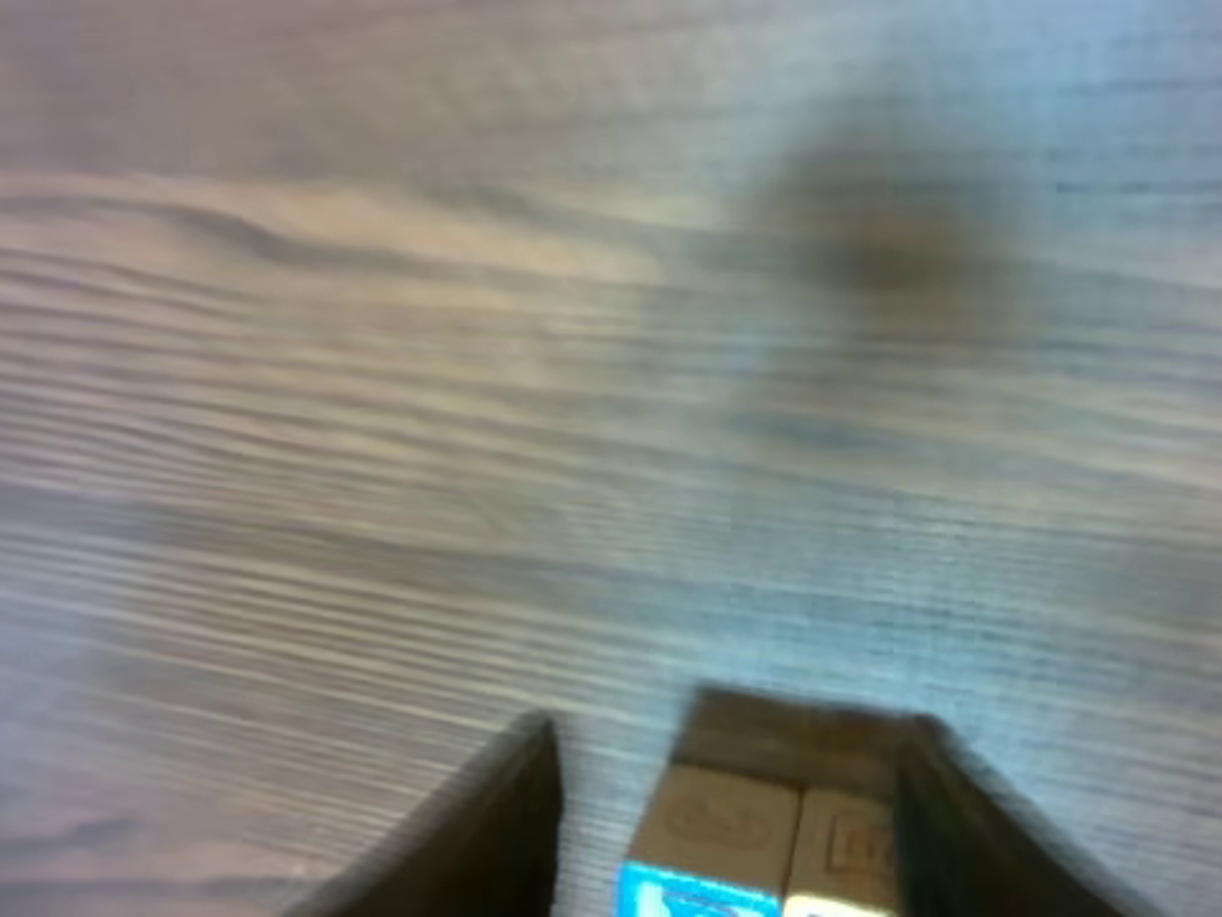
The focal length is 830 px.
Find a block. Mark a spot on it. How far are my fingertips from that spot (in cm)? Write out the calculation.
Where the fingertips would meet: at (721, 758), depth ≈ 9.5 cm
Block: at (711, 852), depth ≈ 15.3 cm
Forward = object depth − fingertip depth = 15.3 − 9.5 = 5.8 cm
Right of the fingertips ≈ -0.2 cm
Down from the fingertips ≈ 3.9 cm
Distance = √(forward² + right² + down²) = √(5.8² + (-0.2)² + 3.9²) = 7.0 cm
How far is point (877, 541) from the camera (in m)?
0.154
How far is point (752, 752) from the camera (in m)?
0.171
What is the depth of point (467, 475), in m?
0.169
